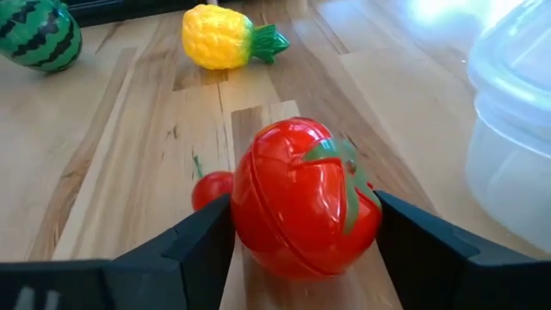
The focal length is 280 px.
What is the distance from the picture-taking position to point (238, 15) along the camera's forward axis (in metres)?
0.203

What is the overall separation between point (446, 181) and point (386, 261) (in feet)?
0.215

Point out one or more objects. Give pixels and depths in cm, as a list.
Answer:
- tiny red berry (211,187): 11.5 cm
- tomato (303,209): 7.6 cm

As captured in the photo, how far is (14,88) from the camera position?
0.803 feet

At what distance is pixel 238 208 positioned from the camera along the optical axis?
86 mm

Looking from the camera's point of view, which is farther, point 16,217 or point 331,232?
point 16,217

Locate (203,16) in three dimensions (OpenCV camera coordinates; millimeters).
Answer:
(-53, -97, 195)

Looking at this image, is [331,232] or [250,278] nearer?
[331,232]

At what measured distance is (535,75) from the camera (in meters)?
0.070

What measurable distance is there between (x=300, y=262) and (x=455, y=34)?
24.8 centimetres

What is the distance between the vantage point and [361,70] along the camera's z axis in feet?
0.681

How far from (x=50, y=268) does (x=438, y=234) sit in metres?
0.077

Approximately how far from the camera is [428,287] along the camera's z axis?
0.071 metres

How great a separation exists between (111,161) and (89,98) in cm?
8.7

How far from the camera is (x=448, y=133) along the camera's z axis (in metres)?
0.155

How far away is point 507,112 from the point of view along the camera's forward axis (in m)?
0.073

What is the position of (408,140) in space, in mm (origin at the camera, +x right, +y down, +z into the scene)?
(72, -8, 155)

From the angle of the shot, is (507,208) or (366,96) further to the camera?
(366,96)
